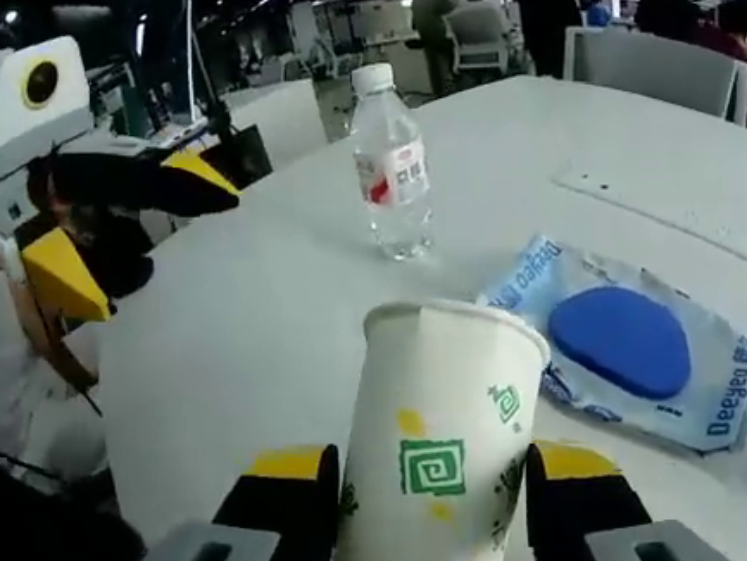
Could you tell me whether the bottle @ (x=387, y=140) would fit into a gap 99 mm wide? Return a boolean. True
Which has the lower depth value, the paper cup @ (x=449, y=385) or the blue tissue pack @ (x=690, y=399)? The paper cup
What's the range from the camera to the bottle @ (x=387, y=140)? Around 27.7 cm
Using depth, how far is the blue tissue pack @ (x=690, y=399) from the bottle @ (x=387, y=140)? Around 29.6 cm
